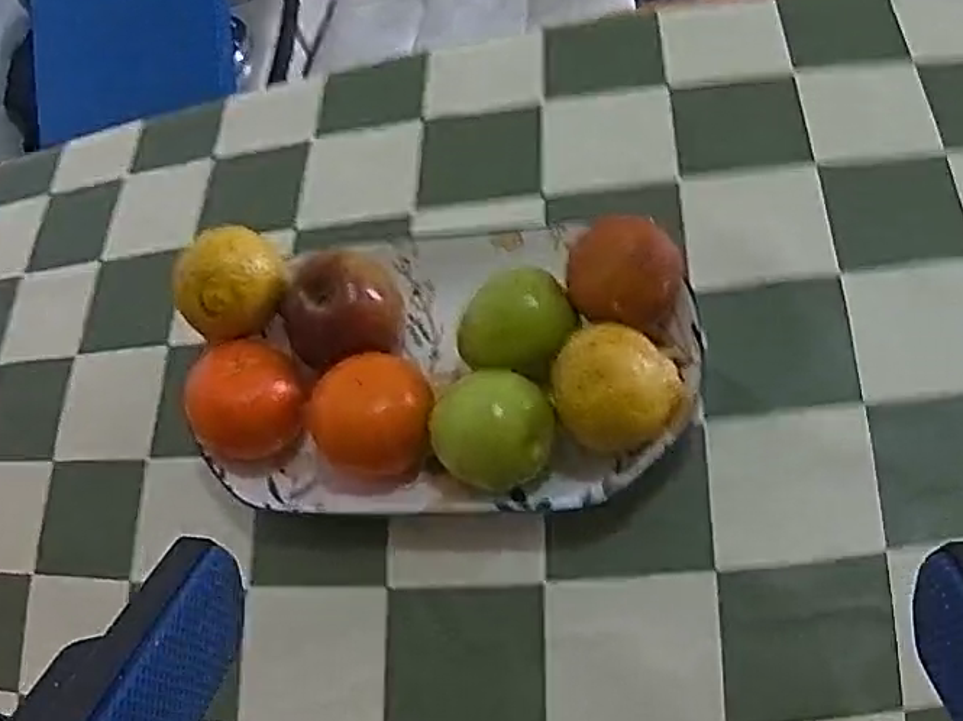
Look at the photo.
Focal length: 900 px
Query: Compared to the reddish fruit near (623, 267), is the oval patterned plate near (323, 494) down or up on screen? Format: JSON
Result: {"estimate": "down"}
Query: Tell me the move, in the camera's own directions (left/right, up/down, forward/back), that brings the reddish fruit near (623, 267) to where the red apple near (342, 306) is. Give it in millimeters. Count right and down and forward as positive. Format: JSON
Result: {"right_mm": -135, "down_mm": 18, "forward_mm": 24}
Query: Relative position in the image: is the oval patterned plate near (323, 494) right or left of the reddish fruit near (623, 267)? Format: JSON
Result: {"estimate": "left"}
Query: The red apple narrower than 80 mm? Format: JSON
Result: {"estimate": true}
